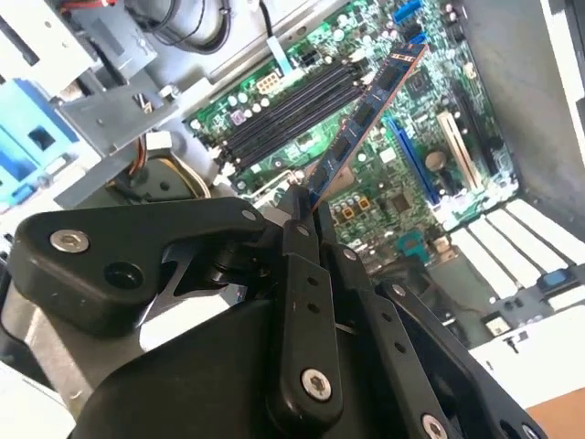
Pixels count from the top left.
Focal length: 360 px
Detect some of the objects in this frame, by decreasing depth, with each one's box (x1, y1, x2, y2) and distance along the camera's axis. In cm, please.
- green computer motherboard: [186, 0, 517, 273]; 34.9 cm
- black cable: [159, 0, 231, 55]; 31.5 cm
- black cable: [88, 38, 128, 86]; 29.3 cm
- black cable: [126, 0, 182, 33]; 28.8 cm
- blue plastic bracket: [0, 80, 78, 206]; 18.9 cm

